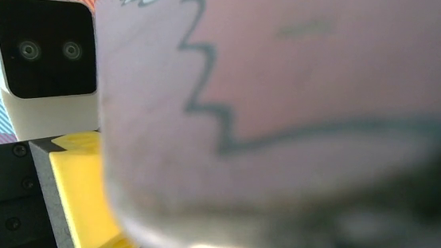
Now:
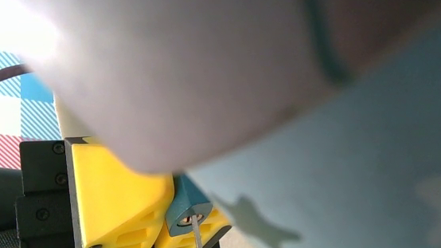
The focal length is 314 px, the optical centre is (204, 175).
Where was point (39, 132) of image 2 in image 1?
out of view
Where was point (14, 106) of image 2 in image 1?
out of view
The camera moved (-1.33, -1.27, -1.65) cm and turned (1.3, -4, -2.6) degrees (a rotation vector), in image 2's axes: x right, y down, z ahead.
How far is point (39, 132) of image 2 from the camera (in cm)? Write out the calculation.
Match in image 1: out of view, so can't triangulate
Depth by eye ≈ 67.6 cm
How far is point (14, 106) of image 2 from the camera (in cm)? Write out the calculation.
Match in image 1: out of view, so can't triangulate
Depth by eye ≈ 64.1 cm
